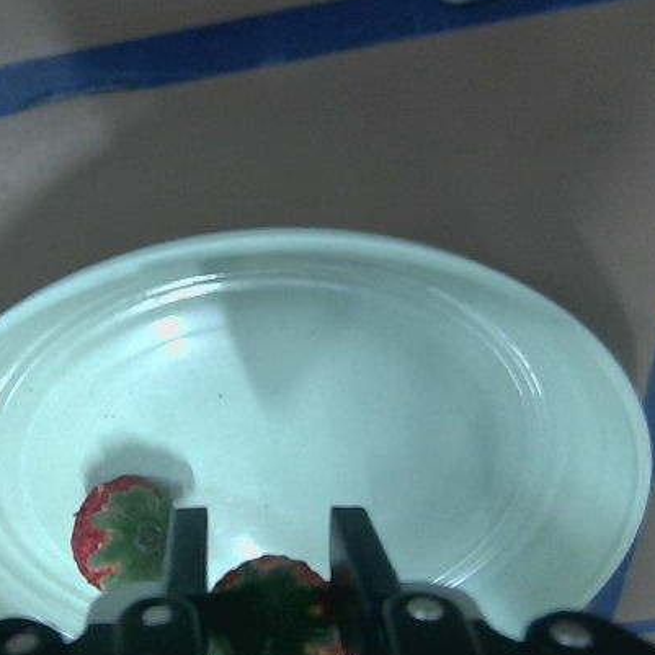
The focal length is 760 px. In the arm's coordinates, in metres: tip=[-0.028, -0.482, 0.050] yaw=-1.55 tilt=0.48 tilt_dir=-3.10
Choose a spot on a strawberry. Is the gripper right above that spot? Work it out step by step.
Strawberry: at (275, 647)
Where the gripper would land: (272, 549)
Error right in the picture ≈ -0.001 m
Error up in the picture ≈ -0.002 m
Picture right, in the arm's axes = (cos(yaw), sin(yaw)) = (cos(-1.55), sin(-1.55)) = (0.021, -1.000)
Picture up, in the arm's axes = (-sin(yaw), cos(yaw)) = (1.000, 0.021)
Move = error right · picture right + error up · picture up = -0.001 · (0.021, -1.000) + (-0.002) · (1.000, 0.021) = (-0.002, 0.001) m
New position = tip + move = (-0.028, -0.482) + (-0.002, 0.001) = (-0.030, -0.481) m
Distance to move = √((-0.002)² + 0.001²) = 0.002 m
Lined up (within 0.02 m)? 0.002 < 0.02, so yes
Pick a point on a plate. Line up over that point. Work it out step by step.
Plate: at (286, 374)
Where the gripper would land: (272, 549)
Error right in the picture ≈ 0.006 m
Error up in the picture ≈ 0.008 m
Picture right, in the arm's axes = (cos(yaw), sin(yaw)) = (cos(-1.55), sin(-1.55)) = (0.021, -1.000)
Picture up, in the arm's axes = (-sin(yaw), cos(yaw)) = (1.000, 0.021)
Move = error right · picture right + error up · picture up = 0.006 · (0.021, -1.000) + 0.008 · (1.000, 0.021) = (0.008, -0.006) m
New position = tip + move = (-0.028, -0.482) + (0.008, -0.006) = (-0.020, -0.488) m
Distance to move = √(0.008² + (-0.006)²) = 0.010 m
Lined up before moving (within 0.02 m)? 0.010 < 0.02, so yes
